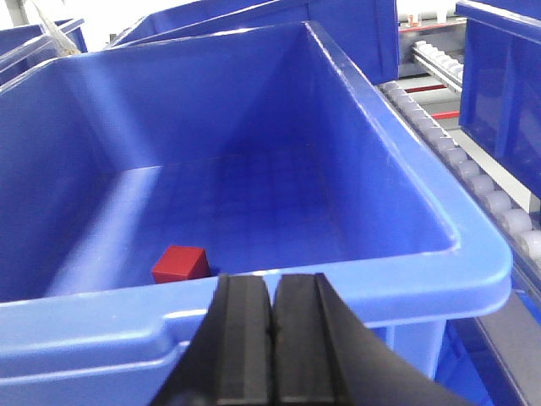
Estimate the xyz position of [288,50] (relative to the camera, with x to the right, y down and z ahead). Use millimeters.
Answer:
(24, -181, 546)

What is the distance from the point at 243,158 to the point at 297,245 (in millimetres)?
220

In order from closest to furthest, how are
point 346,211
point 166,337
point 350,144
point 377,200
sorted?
point 166,337, point 377,200, point 350,144, point 346,211

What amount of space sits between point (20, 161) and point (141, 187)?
0.503 ft

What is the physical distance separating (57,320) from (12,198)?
0.33 m

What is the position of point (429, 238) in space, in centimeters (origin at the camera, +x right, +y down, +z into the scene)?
(7.0, 2.2, 18.4)

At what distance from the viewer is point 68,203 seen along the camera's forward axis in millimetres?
517

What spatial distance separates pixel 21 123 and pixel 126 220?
0.15m

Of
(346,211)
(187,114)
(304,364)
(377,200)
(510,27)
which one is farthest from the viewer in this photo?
(187,114)

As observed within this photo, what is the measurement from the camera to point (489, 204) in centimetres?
46.5

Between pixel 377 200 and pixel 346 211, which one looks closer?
pixel 377 200

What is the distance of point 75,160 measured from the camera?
0.55 metres

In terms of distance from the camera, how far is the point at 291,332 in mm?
87

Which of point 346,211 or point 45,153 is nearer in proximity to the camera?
point 346,211

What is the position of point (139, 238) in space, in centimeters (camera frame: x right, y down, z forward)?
(-14.4, 5.5, 46.5)

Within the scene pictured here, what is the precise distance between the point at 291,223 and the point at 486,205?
8.59 inches

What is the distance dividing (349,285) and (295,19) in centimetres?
60.1

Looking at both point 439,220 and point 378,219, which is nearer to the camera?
point 439,220

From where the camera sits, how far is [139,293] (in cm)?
15.3

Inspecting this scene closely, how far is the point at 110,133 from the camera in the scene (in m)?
0.59

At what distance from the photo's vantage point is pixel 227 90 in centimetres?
56.9

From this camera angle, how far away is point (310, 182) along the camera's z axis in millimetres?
518

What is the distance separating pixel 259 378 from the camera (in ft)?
0.24
